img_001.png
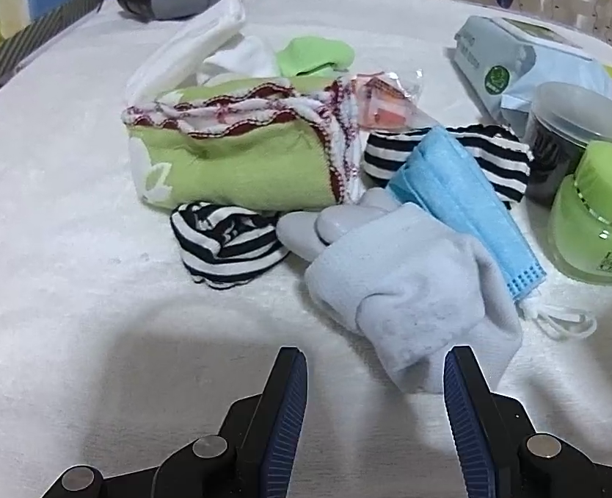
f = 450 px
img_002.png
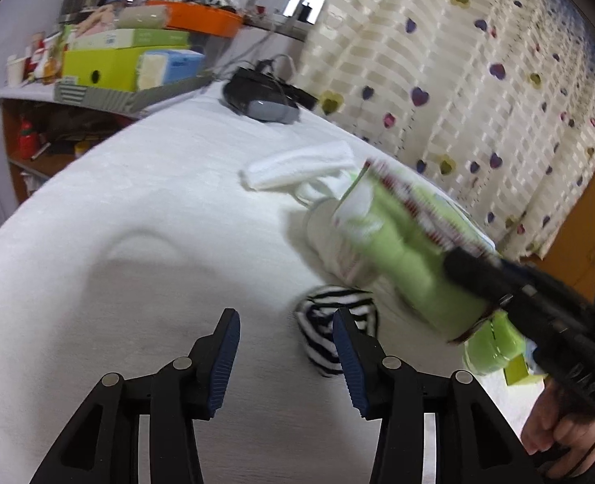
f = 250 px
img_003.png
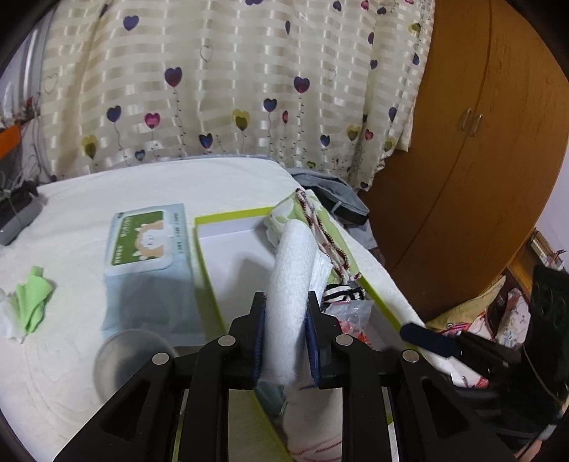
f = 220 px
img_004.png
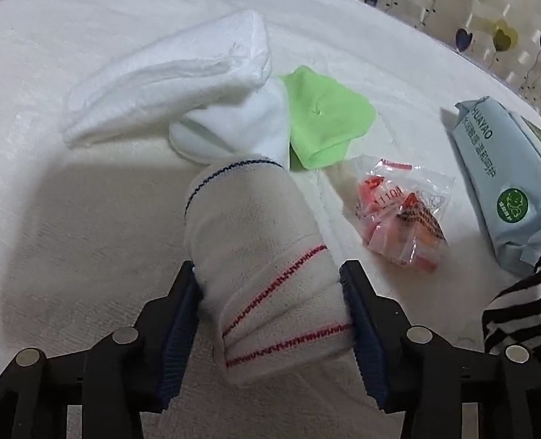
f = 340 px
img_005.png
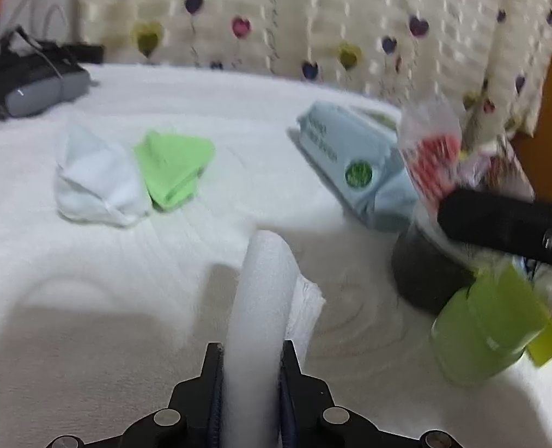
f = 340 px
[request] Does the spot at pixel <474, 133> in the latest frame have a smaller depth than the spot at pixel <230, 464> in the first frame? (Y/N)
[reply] N
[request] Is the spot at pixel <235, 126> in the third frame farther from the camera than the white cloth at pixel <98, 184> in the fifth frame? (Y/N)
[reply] Y
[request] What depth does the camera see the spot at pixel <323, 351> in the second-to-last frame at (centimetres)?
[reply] roughly 8.4cm
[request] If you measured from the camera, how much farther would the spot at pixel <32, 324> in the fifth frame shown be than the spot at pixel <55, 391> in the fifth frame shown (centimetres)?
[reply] roughly 2.0cm
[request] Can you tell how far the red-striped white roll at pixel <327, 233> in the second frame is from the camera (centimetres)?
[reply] roughly 18.5cm
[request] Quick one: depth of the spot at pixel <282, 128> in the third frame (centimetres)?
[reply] roughly 69.0cm
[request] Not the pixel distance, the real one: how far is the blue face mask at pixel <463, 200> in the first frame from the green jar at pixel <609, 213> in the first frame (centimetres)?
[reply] roughly 7.1cm
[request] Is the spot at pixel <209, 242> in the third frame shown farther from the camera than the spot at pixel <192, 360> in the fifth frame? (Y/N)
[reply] Y
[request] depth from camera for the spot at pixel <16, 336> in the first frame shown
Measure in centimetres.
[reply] roughly 16.8cm
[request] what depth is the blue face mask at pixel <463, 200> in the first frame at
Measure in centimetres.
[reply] roughly 18.0cm
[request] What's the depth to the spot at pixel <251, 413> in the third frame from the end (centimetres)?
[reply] roughly 13.6cm
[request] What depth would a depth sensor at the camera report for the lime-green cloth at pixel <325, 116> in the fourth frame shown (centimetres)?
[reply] roughly 18.2cm
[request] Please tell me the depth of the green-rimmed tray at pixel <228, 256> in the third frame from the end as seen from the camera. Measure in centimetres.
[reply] roughly 25.5cm
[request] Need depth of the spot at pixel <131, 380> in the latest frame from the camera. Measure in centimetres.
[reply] roughly 12.4cm
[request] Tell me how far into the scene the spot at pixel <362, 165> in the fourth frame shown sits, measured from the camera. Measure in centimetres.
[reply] roughly 17.8cm
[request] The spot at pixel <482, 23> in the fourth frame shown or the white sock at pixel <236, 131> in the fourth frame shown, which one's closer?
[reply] the white sock at pixel <236, 131> in the fourth frame shown
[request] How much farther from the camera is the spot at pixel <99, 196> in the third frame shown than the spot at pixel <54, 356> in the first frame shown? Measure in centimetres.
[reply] 12.5cm
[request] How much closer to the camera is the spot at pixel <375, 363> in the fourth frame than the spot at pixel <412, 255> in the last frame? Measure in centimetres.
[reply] 12.3cm
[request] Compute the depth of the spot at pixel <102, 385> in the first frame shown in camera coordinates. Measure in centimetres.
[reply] roughly 15.7cm
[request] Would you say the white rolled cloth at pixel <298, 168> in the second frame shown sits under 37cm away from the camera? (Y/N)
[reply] Y
